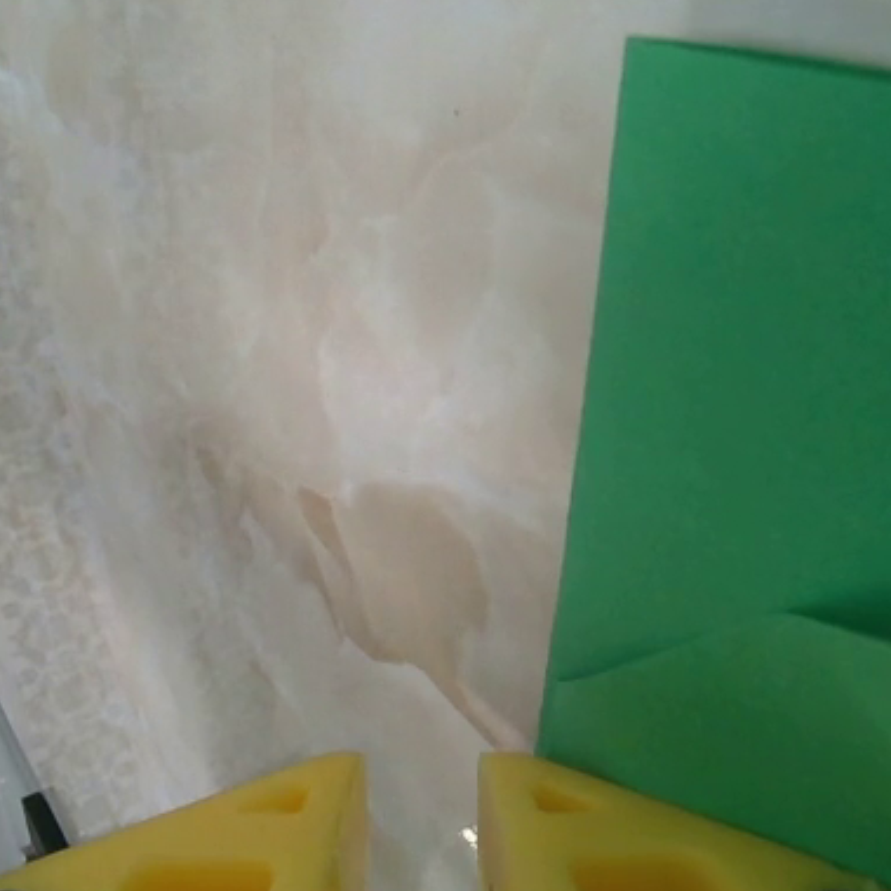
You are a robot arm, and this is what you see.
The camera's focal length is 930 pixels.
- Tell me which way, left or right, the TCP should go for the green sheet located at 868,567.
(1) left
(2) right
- (2) right
